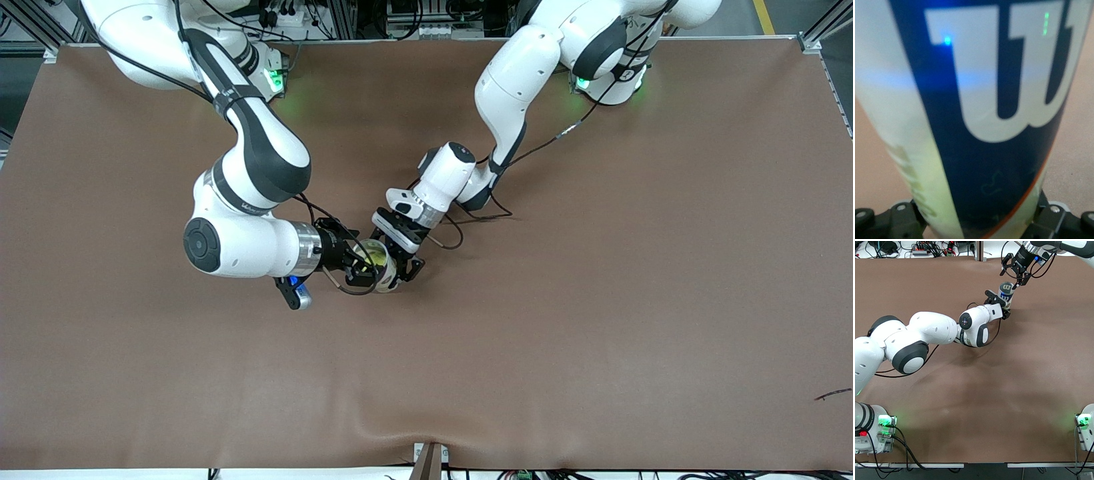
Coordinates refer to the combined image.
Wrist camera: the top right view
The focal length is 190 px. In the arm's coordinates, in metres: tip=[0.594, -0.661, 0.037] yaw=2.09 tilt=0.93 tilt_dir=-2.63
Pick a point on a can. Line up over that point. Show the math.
Can: pixel (995, 99)
Where the gripper would land: (985, 215)
Error right in the image ≈ 0.011 m
Error up in the image ≈ -0.032 m (as if seen from straight overhead; perspective puts the point's pixel above the landing spot)
Image right, in the arm's axes = (cos(yaw), sin(yaw)) = (cos(2.09), sin(2.09)) = (-0.496, 0.868)
Image up, in the arm's axes = (-sin(yaw), cos(yaw)) = (-0.868, -0.496)
Move = error right · image right + error up · image up = 0.011 · (-0.496, 0.868) + (-0.032) · (-0.868, -0.496) = (0.022, 0.025) m
Goal = tip + move = (0.594, -0.661) + (0.022, 0.025) = (0.616, -0.636) m
Length of the move = √(0.022² + 0.025²) = 0.033 m
Lined up already (within 0.02 m)? 0.033 ≥ 0.02, so no
